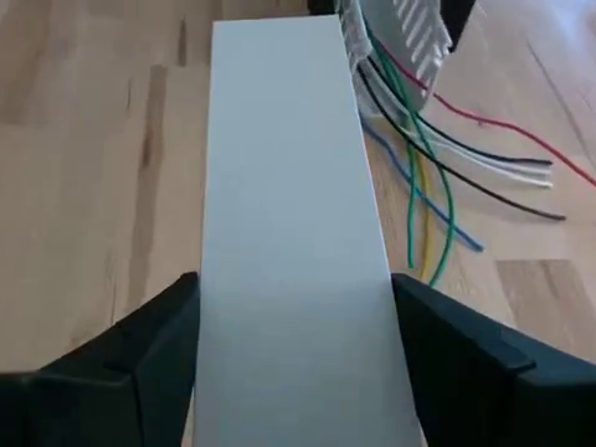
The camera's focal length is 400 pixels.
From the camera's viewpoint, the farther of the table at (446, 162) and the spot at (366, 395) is the table at (446, 162).
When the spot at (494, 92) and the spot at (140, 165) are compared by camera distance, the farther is the spot at (494, 92).
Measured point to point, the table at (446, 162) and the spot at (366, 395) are 18 cm apart.
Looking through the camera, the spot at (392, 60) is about 25 cm away.
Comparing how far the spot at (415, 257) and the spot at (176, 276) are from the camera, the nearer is the spot at (176, 276).
